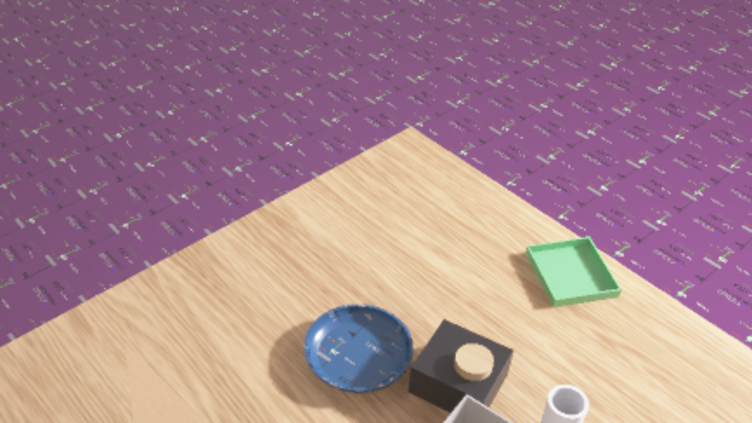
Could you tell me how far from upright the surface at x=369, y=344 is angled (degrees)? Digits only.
90
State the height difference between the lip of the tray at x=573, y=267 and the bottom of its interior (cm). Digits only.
1
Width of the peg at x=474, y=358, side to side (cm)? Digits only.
3
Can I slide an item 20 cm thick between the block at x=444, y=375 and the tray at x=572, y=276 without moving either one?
Nope
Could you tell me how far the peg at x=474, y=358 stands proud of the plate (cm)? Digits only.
1
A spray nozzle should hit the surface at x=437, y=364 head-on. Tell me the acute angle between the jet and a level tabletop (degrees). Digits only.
90
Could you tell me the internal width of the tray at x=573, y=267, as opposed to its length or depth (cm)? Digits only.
6
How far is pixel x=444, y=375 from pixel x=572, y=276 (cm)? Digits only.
21
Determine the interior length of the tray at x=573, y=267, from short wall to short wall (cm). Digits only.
7
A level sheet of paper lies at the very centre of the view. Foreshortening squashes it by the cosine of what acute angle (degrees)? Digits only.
48
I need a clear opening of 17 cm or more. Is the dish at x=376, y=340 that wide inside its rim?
Nope
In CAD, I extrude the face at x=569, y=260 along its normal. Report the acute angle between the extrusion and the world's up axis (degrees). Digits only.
0
